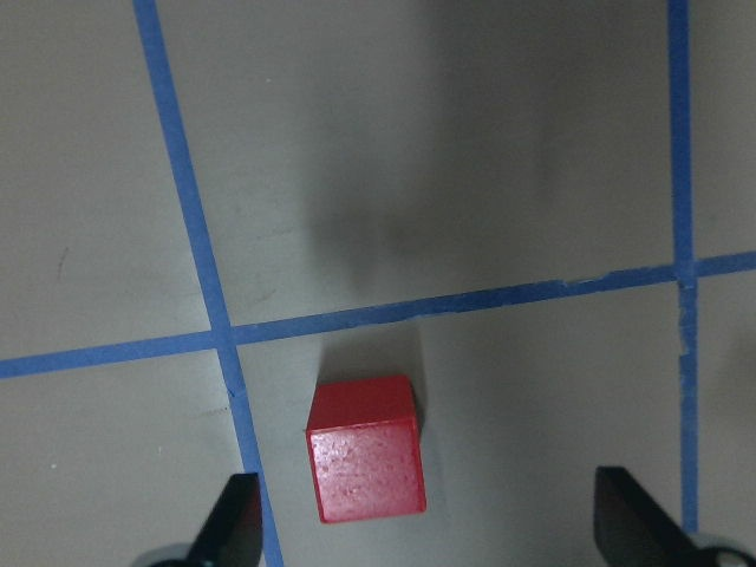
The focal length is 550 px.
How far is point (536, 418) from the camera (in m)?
0.276
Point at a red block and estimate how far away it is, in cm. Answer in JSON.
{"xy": [363, 440], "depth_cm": 22.3}
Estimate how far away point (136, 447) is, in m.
0.274
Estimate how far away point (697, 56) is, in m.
0.235
